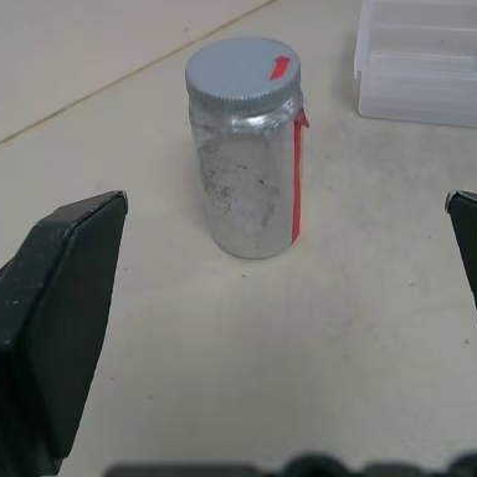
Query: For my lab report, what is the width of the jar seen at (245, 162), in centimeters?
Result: About 4.8 centimeters.
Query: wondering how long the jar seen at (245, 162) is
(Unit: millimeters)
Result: About 112 millimeters.
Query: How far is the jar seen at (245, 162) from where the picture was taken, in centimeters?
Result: About 21.4 centimeters.
